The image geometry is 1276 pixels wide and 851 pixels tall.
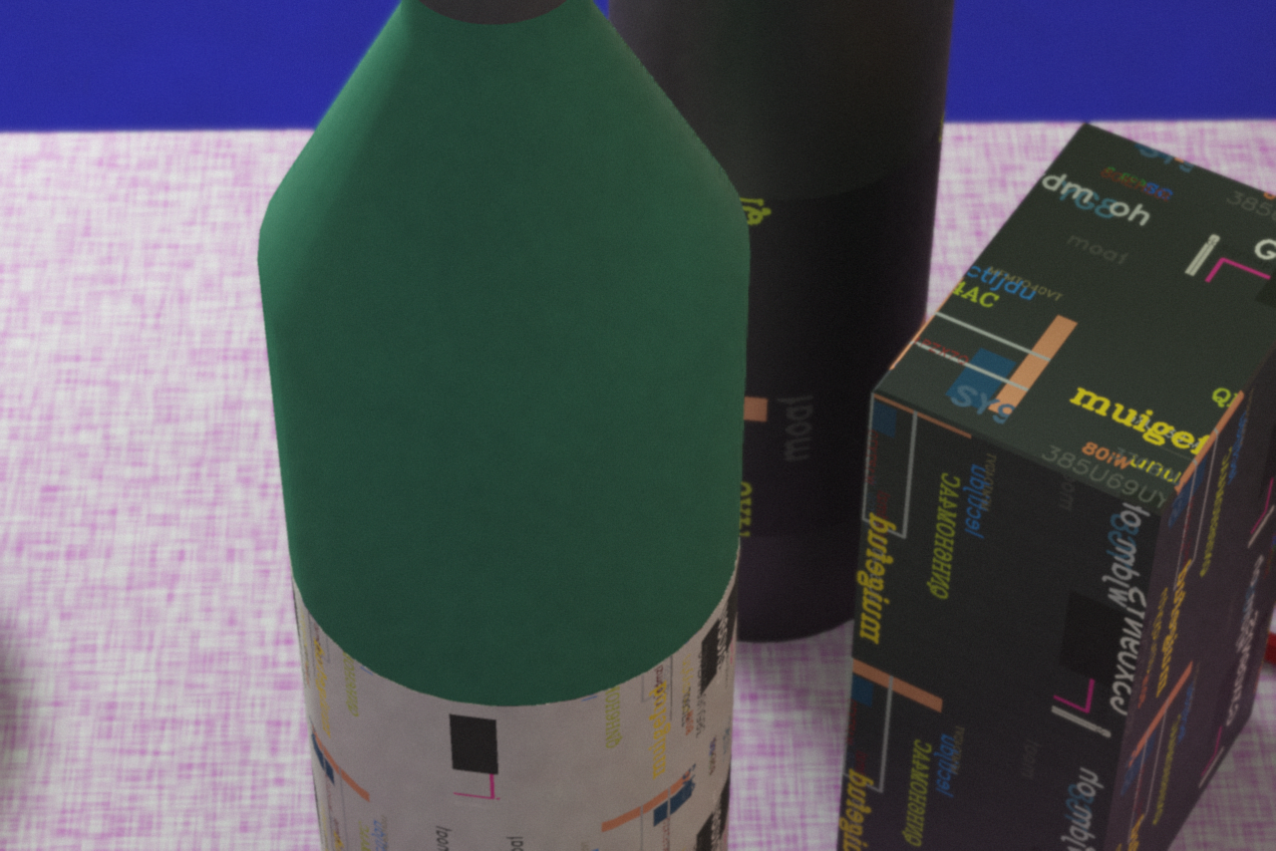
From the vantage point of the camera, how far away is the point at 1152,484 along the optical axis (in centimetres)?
65.4

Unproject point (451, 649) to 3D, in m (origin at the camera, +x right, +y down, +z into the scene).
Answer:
(-0.034, 0.041, 0.618)

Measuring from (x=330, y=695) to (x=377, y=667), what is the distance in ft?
0.08

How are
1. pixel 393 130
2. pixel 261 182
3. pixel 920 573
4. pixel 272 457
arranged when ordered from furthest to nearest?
pixel 261 182 → pixel 272 457 → pixel 920 573 → pixel 393 130

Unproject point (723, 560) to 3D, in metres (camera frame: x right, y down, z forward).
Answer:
(0.016, 0.026, 0.639)

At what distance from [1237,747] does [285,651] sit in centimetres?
23.5

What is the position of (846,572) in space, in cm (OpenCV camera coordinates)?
(5.1, 3.6, 83.0)

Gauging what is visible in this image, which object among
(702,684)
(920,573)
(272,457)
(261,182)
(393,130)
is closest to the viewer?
(393,130)

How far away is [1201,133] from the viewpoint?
0.97 meters

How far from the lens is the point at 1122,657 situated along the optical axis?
26.88 inches

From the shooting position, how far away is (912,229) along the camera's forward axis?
2.490 ft

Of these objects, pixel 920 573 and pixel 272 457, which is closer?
pixel 920 573

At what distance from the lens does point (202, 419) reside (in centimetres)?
89.3

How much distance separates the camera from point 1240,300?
2.262 ft

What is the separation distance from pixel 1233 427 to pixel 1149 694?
0.07 m

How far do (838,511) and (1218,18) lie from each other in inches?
49.02

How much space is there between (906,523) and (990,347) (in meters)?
0.04

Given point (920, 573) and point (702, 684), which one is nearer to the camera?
point (702, 684)

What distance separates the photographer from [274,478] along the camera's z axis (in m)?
0.88

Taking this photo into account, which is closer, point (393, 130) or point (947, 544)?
point (393, 130)

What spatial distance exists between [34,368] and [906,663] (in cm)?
29.3

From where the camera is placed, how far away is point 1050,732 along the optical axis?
0.71 m

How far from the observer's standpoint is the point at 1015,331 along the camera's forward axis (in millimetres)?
683
